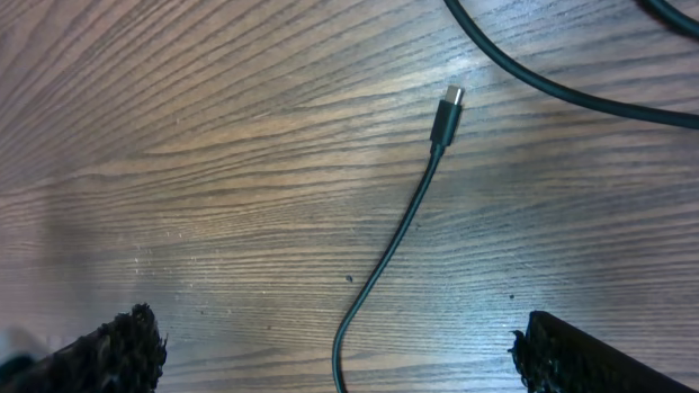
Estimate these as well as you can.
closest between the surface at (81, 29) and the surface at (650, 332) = the surface at (650, 332)
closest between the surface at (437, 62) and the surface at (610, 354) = the surface at (610, 354)
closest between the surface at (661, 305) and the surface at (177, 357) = the surface at (661, 305)
